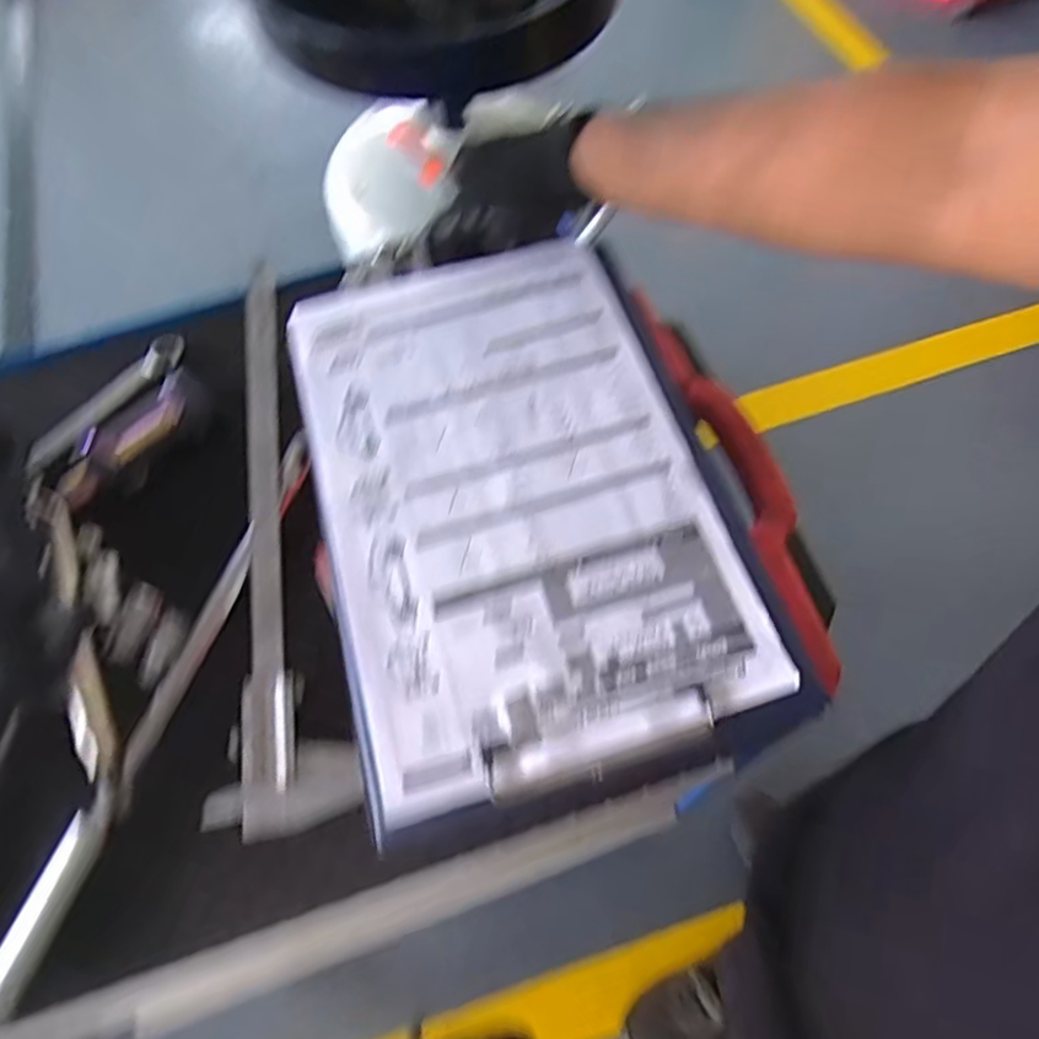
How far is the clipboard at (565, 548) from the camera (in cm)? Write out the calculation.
Endpoints: (507, 254), (623, 795)
True span ≈ 32.7 cm
Span in pixels = √((623 − 507)² + (795 − 254)²) = 553 px
Focal length ≈ 730 px
Distance = focal length × true span ÷ span in pixels = 730 × 32.7 ÷ 553 = 43.2 cm
